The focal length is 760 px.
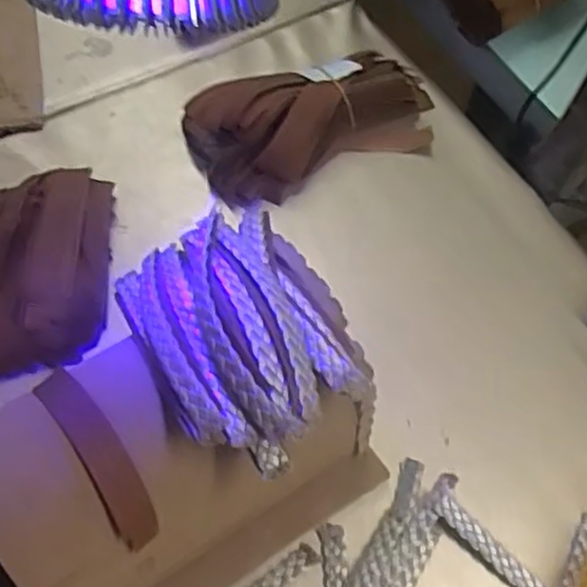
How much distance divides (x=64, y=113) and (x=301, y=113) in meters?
0.182

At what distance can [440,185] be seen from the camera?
22.83 inches

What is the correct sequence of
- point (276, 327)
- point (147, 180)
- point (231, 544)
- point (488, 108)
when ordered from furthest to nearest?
point (488, 108) → point (147, 180) → point (231, 544) → point (276, 327)

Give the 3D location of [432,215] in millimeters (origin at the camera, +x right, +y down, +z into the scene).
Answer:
(104, -58, 566)

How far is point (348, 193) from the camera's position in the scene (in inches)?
22.27

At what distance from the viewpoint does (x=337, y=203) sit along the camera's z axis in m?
0.561

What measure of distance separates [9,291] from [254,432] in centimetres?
21.5

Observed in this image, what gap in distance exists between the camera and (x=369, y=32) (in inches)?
25.65

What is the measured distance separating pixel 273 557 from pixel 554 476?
18.7 centimetres

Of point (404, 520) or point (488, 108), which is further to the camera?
point (488, 108)

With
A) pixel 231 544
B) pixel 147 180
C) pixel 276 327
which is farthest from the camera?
pixel 147 180

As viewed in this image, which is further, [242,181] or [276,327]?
[242,181]

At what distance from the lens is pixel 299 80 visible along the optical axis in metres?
0.559

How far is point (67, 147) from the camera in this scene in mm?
561

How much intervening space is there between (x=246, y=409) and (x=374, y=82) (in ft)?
1.045

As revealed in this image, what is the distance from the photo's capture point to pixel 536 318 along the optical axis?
531 millimetres

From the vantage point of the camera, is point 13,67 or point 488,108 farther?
point 488,108

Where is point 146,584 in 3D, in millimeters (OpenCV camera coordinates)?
(-77, 153, 391)

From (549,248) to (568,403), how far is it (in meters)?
0.123

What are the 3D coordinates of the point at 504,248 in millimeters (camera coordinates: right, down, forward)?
(155, -33, 554)

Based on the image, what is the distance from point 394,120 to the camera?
0.580 meters

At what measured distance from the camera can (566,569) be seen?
0.442 meters

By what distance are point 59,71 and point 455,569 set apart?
0.467 m
